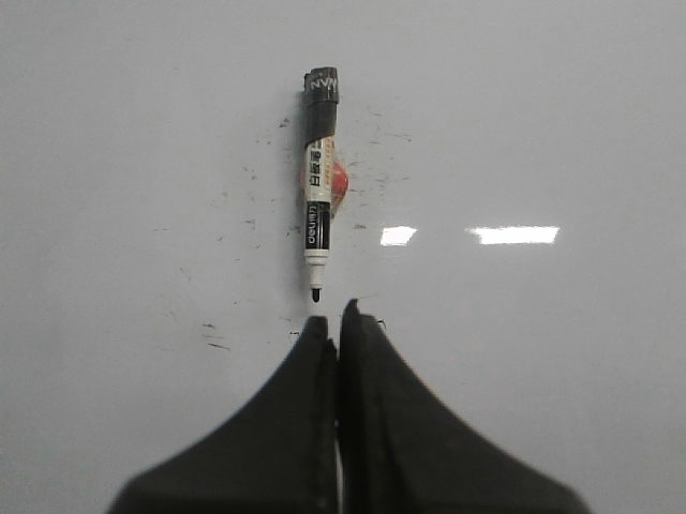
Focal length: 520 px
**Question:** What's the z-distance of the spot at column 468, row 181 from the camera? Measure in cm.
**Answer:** Estimated at 33.8 cm.

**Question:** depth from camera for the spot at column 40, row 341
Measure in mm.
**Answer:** It's 338 mm away.

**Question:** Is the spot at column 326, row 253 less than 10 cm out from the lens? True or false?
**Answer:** False.

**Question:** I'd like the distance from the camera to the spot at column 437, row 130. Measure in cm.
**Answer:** The camera is 33.8 cm from the spot at column 437, row 130.

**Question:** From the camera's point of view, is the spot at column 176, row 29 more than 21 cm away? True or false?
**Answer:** True.

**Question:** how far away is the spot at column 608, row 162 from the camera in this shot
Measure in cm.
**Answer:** Roughly 34.0 cm from the viewpoint.

